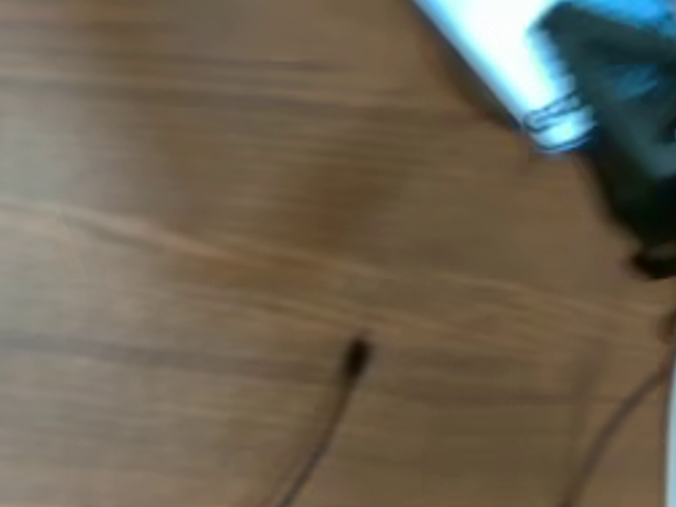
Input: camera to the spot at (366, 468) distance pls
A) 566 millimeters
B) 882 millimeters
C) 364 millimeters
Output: A) 566 millimeters
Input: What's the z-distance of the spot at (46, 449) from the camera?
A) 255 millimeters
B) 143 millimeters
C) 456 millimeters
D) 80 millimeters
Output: C) 456 millimeters
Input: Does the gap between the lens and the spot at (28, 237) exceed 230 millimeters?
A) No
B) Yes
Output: B) Yes
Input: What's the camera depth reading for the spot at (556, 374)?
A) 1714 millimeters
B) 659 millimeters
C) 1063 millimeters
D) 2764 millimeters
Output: B) 659 millimeters
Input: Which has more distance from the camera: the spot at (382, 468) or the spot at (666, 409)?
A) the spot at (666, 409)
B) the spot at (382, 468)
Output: A) the spot at (666, 409)
